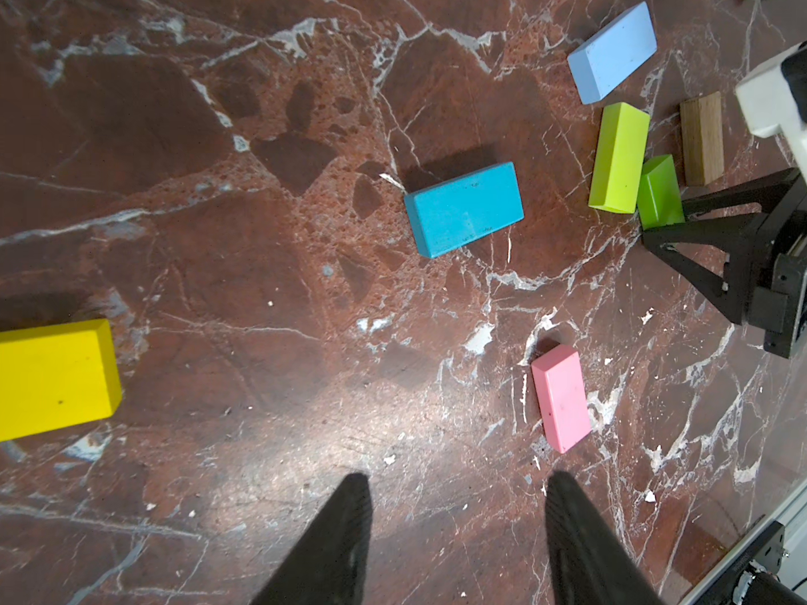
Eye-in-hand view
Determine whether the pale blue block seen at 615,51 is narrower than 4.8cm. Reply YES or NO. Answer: YES
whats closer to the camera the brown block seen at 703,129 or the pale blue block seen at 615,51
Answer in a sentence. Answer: The pale blue block is closer to the camera.
